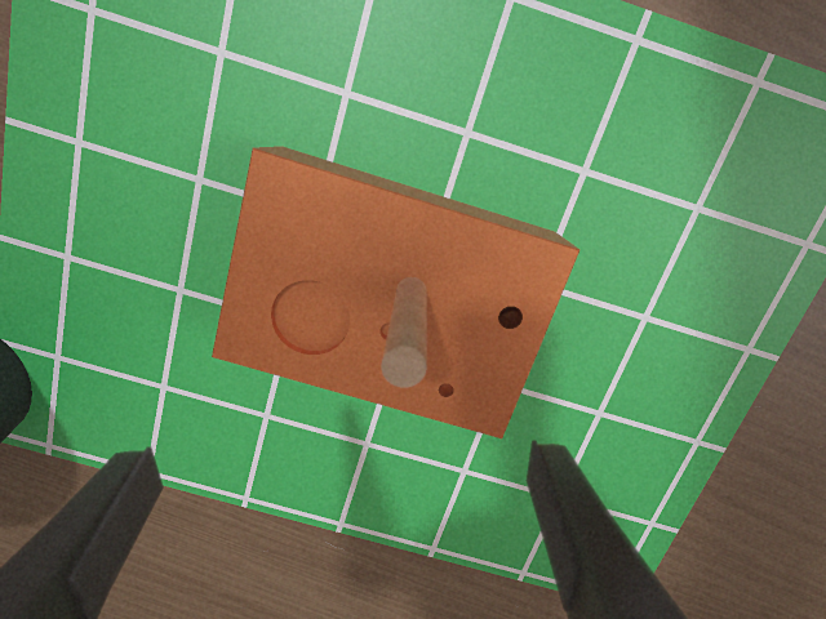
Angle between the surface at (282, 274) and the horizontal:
0°
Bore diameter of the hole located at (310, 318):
2.9 cm
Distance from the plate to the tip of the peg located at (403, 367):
6.4 cm
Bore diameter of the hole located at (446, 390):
0.6 cm
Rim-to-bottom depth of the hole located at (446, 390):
0.8 cm
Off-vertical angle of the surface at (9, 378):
9°
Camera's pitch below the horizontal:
72°
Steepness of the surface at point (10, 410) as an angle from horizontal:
80°
